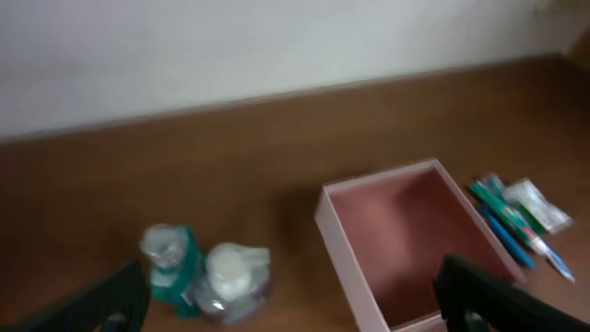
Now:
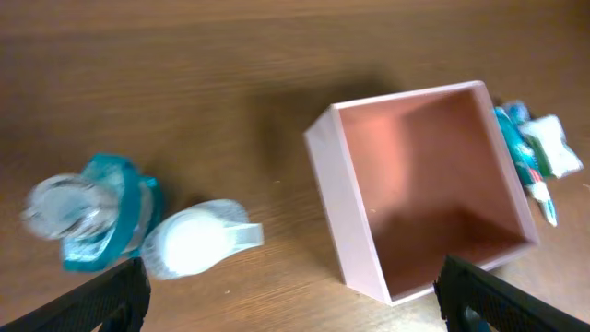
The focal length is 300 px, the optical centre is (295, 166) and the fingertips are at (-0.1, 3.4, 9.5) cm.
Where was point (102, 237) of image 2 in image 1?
[174, 269]
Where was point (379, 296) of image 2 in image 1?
[382, 331]
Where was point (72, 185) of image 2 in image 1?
[165, 228]
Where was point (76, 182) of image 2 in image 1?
[167, 227]
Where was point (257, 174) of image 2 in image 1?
[281, 256]
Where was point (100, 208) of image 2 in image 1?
[176, 243]
